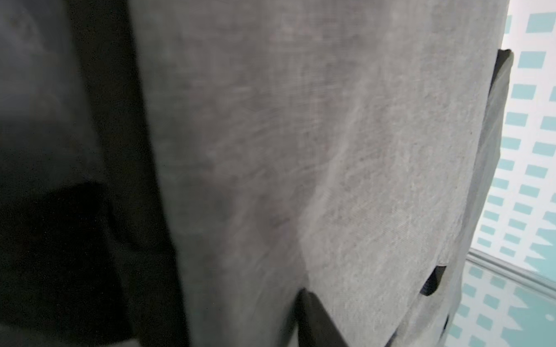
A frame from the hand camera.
| the surface at (x=471, y=34) distance from viewpoint | 15.2 centimetres. |
| closer one (the surface at (x=532, y=77), the surface at (x=51, y=118)) | The surface at (x=51, y=118). |
| the surface at (x=426, y=321) camera range | 37.3 centimetres. |
| real distance the surface at (x=51, y=118) to the surface at (x=522, y=128) | 76.8 centimetres. |
| the surface at (x=538, y=198) z-depth | 69.8 centimetres. |
| spatial distance the surface at (x=517, y=123) to the surface at (x=471, y=34) | 58.9 centimetres. |
| the surface at (x=522, y=128) camera depth | 61.1 centimetres. |
| lens-to-surface at (x=517, y=123) distance | 61.0 centimetres. |
